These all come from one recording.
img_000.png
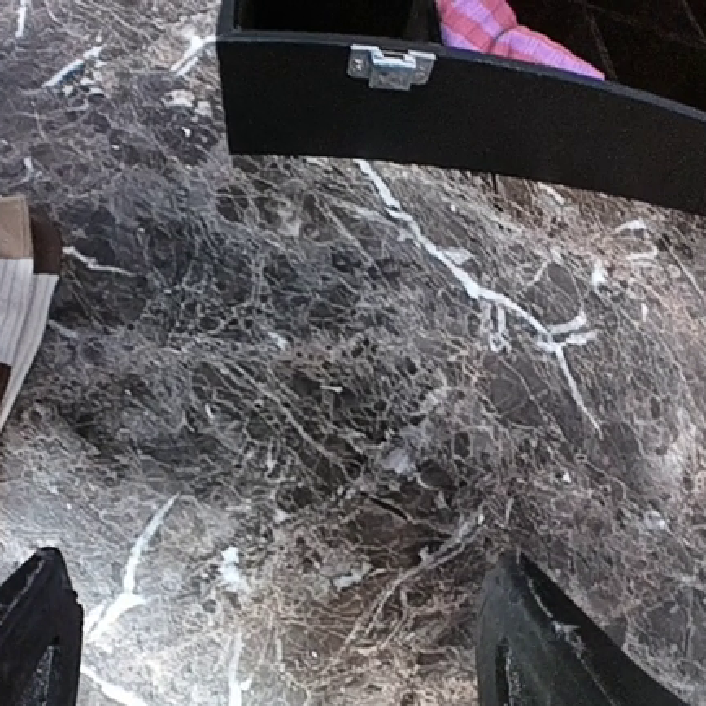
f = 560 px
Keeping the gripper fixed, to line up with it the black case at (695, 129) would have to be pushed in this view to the left.
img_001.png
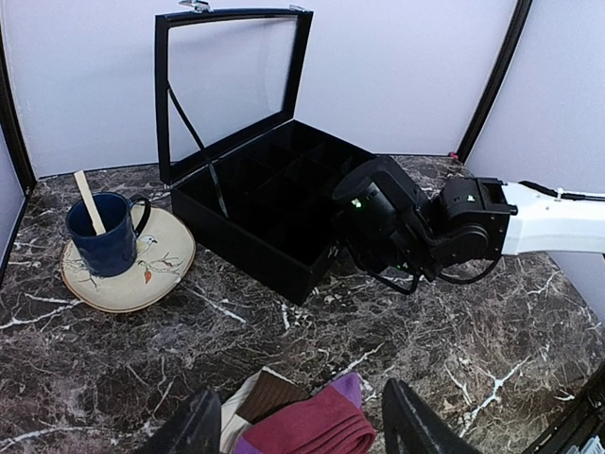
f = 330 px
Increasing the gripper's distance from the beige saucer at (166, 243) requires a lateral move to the right.
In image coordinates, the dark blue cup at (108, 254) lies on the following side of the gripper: left.
